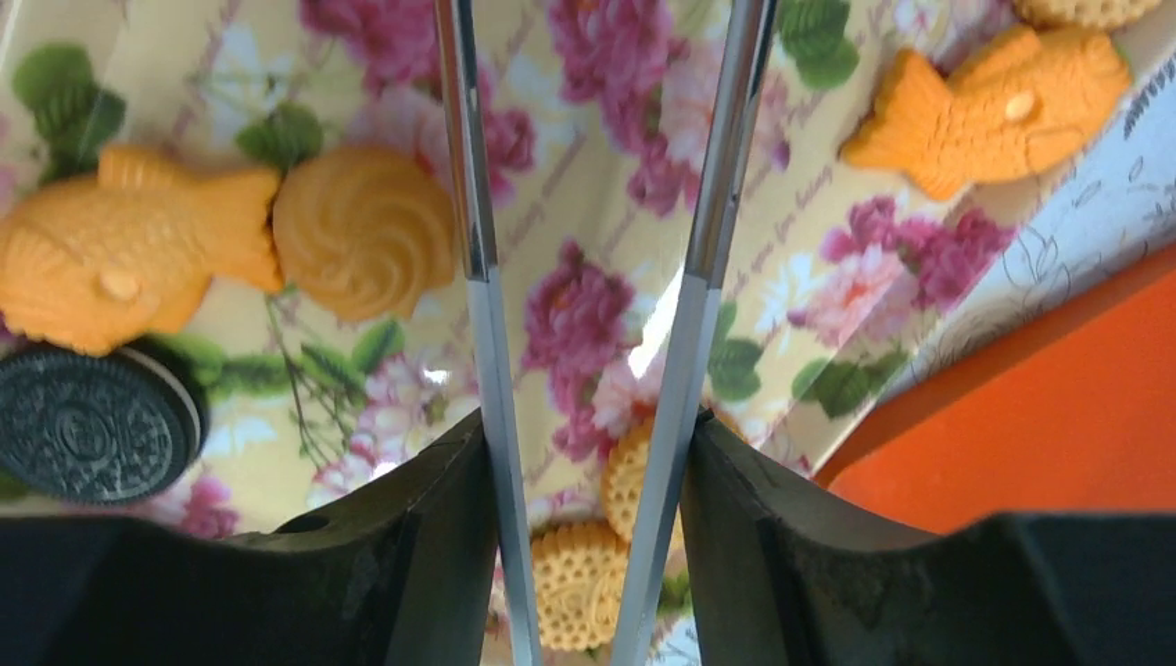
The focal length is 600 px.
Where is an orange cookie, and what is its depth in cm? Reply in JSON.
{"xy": [365, 232], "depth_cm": 13.3}
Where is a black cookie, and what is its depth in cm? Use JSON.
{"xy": [104, 422], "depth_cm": 14.2}
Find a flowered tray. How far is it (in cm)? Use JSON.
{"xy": [235, 82], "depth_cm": 12.8}
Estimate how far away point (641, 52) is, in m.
0.14
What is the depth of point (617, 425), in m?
0.18
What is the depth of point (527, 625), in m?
0.14
